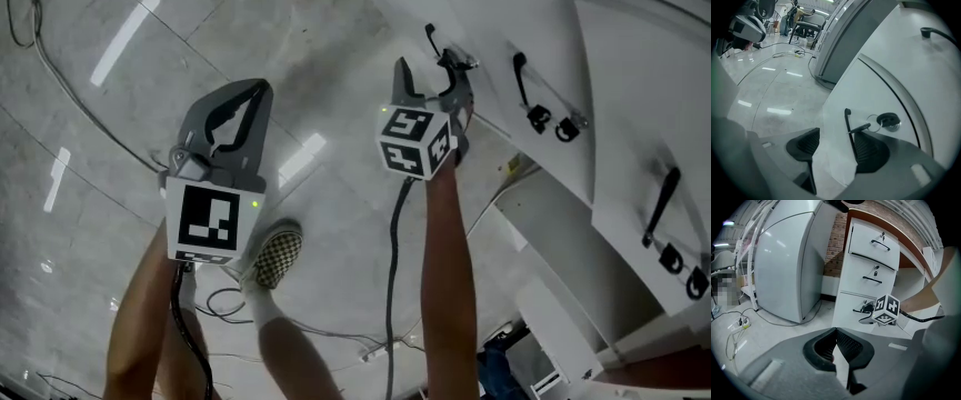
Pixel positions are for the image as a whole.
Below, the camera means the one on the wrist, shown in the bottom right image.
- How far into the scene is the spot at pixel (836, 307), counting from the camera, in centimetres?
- I'd estimate 34.3 centimetres.
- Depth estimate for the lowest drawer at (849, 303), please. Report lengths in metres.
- I'd say 0.329 metres.
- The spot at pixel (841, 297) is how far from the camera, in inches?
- Roughly 12.6 inches from the viewpoint.
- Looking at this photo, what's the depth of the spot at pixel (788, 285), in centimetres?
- Around 23.4 centimetres.
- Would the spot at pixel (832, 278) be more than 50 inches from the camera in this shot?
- no
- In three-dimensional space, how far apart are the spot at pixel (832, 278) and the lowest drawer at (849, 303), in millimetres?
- Estimated: 539 millimetres.
